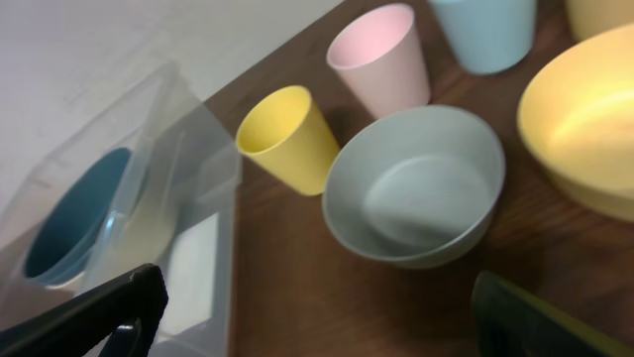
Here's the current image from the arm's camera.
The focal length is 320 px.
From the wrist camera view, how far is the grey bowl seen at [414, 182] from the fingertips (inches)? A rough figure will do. Approximately 7in
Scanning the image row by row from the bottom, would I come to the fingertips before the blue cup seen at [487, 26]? Yes
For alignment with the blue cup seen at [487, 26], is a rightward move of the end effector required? Yes
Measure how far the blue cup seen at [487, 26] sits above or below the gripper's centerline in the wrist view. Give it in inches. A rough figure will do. Up by 3in
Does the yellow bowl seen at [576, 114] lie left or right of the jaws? Right
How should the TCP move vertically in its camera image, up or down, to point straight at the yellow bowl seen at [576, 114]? Up
